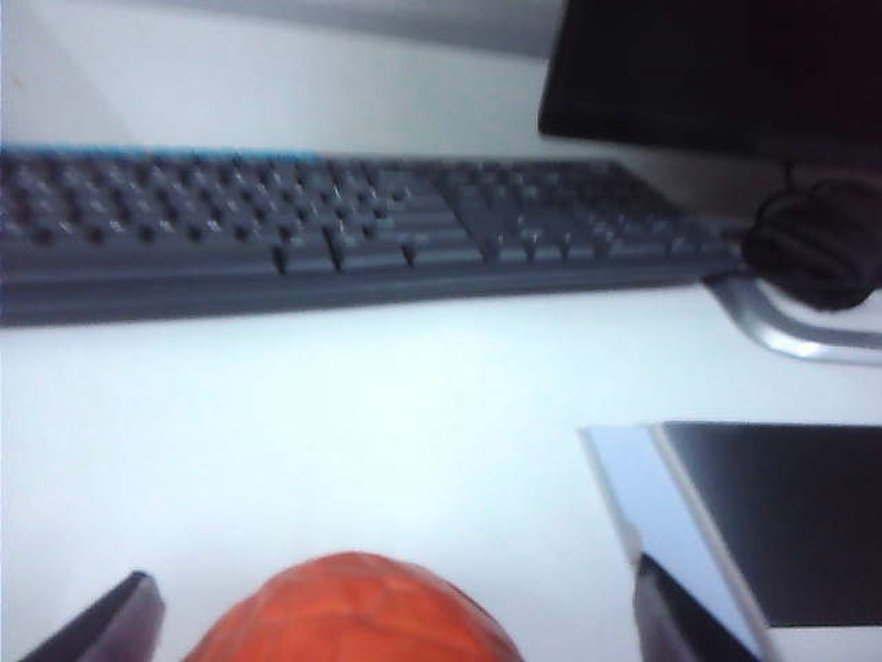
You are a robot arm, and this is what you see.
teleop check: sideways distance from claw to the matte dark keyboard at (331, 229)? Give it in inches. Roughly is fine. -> Best guess: 2 in left.
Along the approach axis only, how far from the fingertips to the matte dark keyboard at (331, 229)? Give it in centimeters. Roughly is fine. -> The matte dark keyboard at (331, 229): 21 cm.
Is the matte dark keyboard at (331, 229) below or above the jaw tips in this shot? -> In the shot, the matte dark keyboard at (331, 229) is above the jaw tips.
